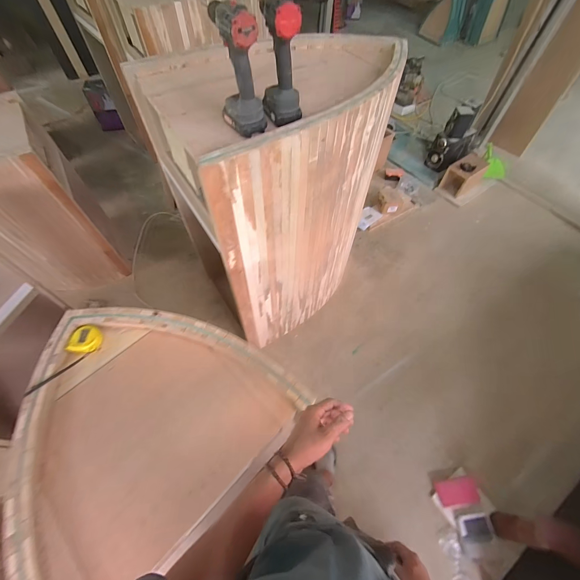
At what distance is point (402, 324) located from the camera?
1966 mm

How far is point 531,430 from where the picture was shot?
4.337ft

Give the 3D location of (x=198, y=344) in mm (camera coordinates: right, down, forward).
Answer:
(-238, 143, 731)

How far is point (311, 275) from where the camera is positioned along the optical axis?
4.502ft

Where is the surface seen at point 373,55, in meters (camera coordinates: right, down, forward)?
(0.320, -0.900, 1.075)

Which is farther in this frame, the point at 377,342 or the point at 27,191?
the point at 377,342

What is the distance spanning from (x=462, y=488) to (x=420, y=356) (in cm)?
70.5

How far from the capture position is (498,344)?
1718mm

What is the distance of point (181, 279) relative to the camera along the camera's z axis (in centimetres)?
229.0

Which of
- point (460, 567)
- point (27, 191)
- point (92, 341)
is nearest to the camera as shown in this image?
point (92, 341)

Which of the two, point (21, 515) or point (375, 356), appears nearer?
point (21, 515)

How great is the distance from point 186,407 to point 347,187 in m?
0.882

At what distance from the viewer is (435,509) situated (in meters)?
1.269

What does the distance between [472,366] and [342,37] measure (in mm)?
1776

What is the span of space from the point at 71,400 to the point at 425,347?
1.844 meters

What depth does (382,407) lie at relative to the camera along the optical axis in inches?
60.99

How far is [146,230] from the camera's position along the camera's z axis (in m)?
2.257

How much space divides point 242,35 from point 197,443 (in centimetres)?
87.6

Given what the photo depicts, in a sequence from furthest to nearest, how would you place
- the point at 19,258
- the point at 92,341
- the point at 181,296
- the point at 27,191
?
the point at 181,296
the point at 19,258
the point at 27,191
the point at 92,341

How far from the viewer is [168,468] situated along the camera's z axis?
0.620 metres

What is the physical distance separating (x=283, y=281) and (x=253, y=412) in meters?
0.651

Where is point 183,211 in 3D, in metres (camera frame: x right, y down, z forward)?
(-0.546, -0.399, 1.433)

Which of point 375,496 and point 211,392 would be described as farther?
point 375,496
